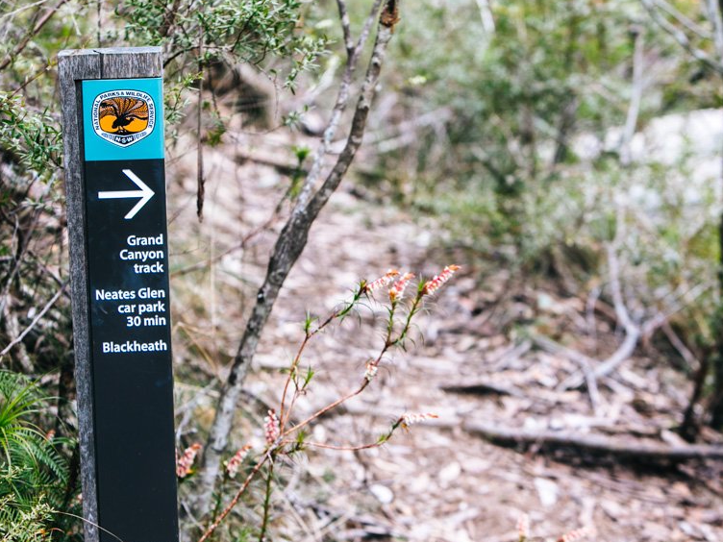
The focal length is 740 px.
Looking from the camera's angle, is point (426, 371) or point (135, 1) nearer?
point (135, 1)

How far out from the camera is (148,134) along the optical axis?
1965 millimetres

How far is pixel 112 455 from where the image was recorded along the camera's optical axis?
2.04m

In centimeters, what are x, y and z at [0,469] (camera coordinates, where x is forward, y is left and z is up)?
(220, 108, -59)

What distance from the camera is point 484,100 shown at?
723cm

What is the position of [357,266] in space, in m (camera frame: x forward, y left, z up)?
(6.99, 0.04, 0.04)

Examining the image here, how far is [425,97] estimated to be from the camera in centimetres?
846

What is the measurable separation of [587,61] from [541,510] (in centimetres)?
463

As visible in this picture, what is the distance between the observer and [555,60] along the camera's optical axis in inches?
266

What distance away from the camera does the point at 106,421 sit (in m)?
2.02

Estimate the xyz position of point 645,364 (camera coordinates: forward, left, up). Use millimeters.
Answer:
(5911, -2213, -729)

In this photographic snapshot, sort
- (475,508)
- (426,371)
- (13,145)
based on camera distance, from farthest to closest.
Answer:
(426,371), (475,508), (13,145)

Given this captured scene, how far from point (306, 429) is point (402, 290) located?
2.17 metres

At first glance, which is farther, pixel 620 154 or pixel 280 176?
pixel 280 176

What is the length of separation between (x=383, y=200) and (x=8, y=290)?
5.86 metres

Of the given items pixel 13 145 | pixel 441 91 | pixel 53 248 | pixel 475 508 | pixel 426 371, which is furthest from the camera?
pixel 441 91

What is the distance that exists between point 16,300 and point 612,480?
11.4 ft

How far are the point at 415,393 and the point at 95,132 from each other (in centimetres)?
352

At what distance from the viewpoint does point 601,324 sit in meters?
6.46

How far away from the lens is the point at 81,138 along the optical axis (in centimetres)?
196

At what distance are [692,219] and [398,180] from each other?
3.40 metres

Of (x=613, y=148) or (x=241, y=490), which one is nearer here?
(x=241, y=490)

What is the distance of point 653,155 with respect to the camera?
6.63 meters
